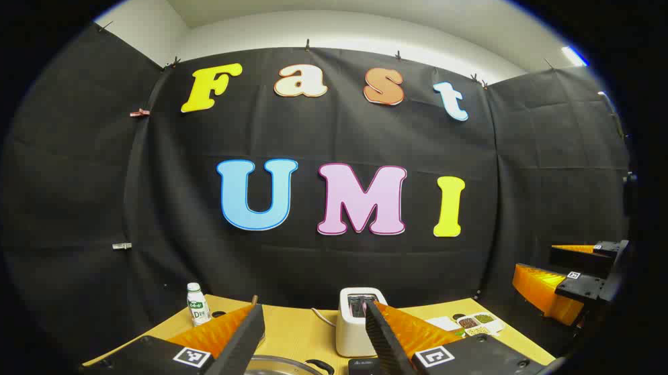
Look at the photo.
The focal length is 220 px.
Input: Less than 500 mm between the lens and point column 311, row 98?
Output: No.
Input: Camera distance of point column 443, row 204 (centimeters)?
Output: 87.8 cm.
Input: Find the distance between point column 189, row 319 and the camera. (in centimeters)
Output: 46.9 cm.
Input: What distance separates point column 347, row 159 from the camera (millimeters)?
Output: 871 mm.
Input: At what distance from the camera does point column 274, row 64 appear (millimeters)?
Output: 916 mm.
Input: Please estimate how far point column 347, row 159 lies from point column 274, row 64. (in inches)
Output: 27.5 in.
